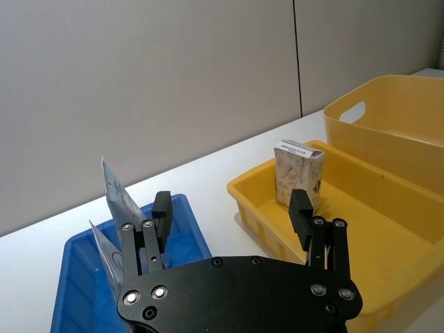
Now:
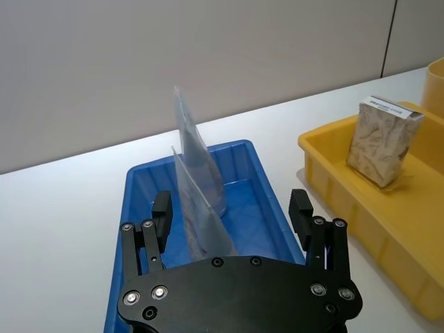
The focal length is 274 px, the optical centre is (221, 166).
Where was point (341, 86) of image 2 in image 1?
[268, 128]
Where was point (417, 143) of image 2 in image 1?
[331, 174]
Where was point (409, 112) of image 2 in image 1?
[310, 151]
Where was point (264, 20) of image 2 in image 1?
[186, 82]
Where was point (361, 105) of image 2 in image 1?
[275, 149]
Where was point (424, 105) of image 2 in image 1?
[330, 142]
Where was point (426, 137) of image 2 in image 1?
[335, 168]
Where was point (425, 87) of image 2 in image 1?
[326, 126]
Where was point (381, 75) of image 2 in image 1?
[301, 115]
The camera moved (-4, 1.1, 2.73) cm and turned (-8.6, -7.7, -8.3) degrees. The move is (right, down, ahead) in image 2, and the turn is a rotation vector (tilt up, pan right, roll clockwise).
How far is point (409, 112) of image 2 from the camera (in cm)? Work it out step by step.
Match in image 1: (310, 151)
Lens distortion: small
With the camera's turn undone = (310, 151) rotated by (8.6, 7.7, 8.3) degrees = (359, 124)
Shift in x = 359 - 409 = -50 px
Pixels from centre = 359 - 221 = 138 px
Depth = (focal length · move right - pixels from centre · move ahead) / shift = (274 · (-4) - 138 · 2.73) / (-50) = (-1096 - 376.74) / (-50) = -1472.74 / (-50) = 29.5 cm
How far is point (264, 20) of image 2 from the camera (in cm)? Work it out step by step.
Match in image 1: (186, 82)
Lens distortion: small
With the camera's turn undone = (186, 82) rotated by (8.6, 7.7, 8.3) degrees = (238, 33)
Shift in x = 238 - 264 = -26 px
Pixels from centre = 238 - 221 = 17 px
Depth = (focal length · move right - pixels from centre · move ahead) / shift = (274 · (-4) - 17 · 2.73) / (-26) = (-1096 - 46.41) / (-26) = -1142.41 / (-26) = 43.9 cm
